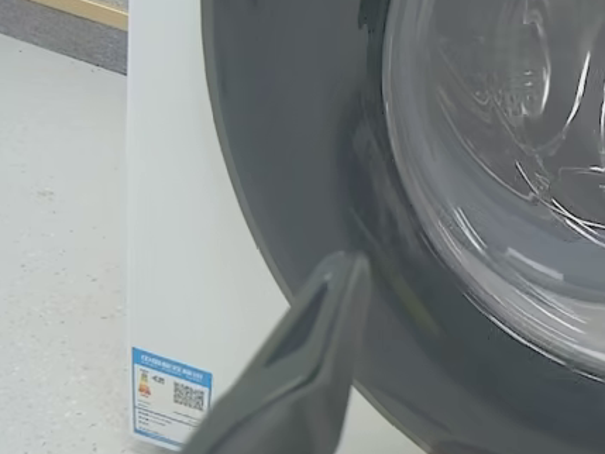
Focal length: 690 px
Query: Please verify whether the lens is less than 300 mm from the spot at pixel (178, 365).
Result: no
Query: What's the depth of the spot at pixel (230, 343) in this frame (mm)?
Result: 531 mm
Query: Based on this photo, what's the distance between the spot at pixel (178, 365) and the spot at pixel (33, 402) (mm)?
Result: 246 mm
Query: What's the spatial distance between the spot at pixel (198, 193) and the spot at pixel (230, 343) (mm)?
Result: 125 mm
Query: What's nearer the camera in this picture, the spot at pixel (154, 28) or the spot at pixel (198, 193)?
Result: the spot at pixel (154, 28)
